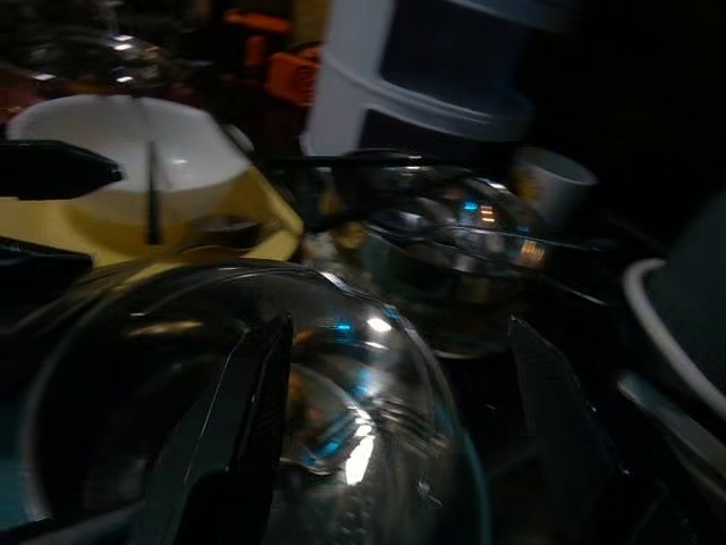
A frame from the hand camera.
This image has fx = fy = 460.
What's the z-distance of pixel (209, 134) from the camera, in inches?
That's 15.2in.
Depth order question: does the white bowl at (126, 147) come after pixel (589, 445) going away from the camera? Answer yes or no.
Yes.
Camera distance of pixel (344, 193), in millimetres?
Roughly 336mm.
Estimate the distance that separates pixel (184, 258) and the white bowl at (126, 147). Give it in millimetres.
150mm or so.
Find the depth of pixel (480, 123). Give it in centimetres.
It's 41.6cm away.
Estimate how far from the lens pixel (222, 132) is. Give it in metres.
Somewhere near 0.391m.
